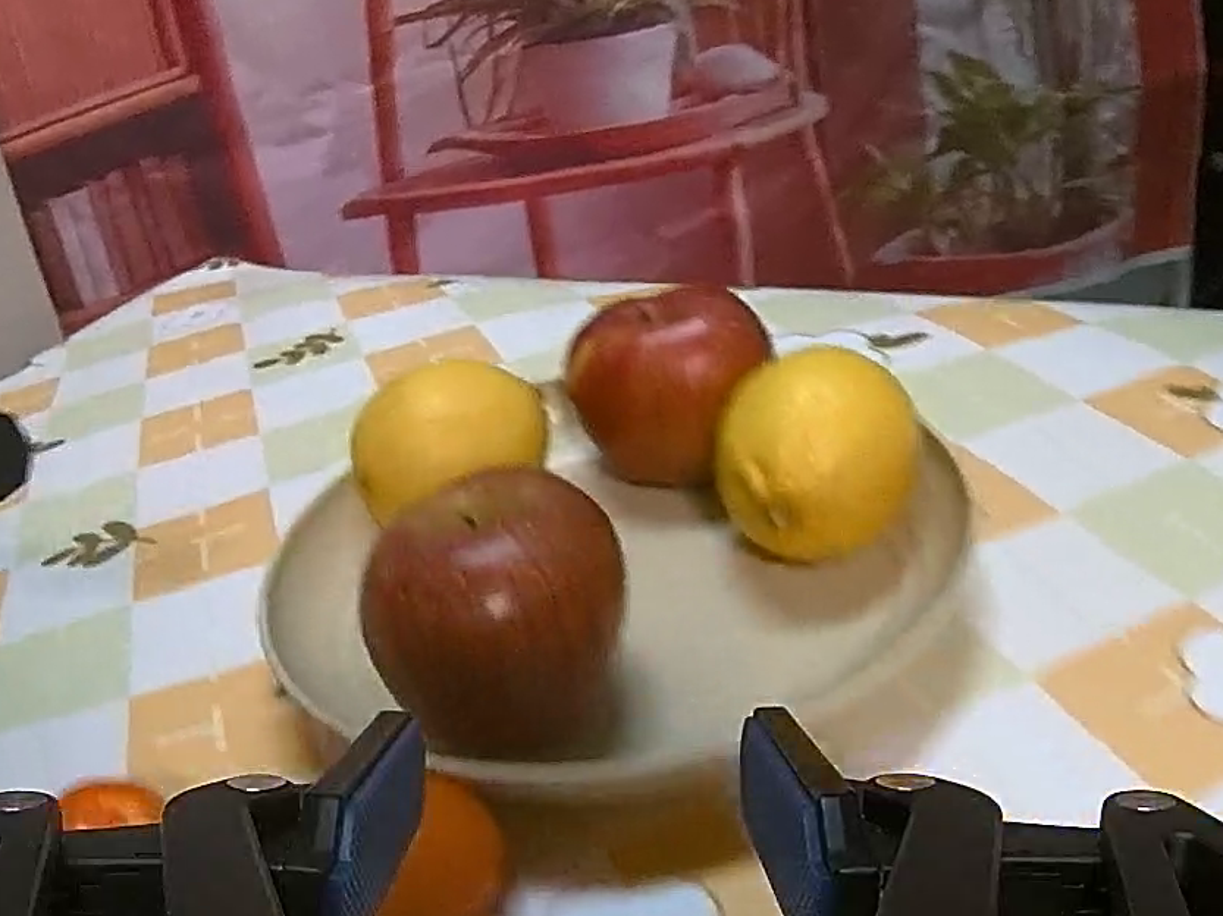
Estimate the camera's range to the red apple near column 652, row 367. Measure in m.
0.318 meters

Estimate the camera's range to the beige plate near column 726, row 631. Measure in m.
0.283 meters

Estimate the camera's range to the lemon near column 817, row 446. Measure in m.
0.271 meters

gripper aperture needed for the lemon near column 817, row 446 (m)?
0.053 meters

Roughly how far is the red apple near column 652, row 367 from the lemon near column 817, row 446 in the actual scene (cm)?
6.6 centimeters

